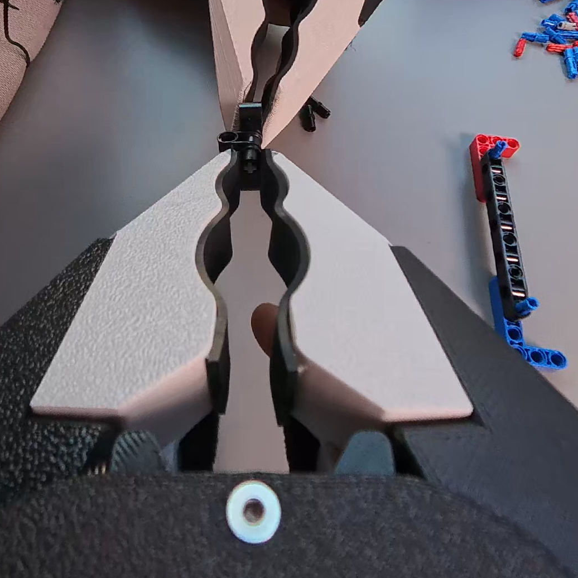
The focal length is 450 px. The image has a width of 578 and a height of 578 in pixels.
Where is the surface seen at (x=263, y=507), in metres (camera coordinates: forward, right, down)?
(0.059, -0.003, 0.024)

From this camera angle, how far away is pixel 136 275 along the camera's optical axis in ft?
0.281

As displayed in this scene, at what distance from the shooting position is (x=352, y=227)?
10.0cm

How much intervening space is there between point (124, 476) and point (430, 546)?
0.034 metres

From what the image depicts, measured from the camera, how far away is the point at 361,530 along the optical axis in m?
0.055

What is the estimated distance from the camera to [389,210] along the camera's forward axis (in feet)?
0.738

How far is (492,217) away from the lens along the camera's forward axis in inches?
8.44

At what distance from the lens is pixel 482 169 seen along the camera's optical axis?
22.9 cm

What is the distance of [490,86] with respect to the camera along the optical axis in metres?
0.263

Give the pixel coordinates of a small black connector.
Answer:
(248,167)

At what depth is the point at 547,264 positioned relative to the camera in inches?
8.84

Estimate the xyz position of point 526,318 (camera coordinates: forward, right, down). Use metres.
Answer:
(0.214, 0.103, 0.008)
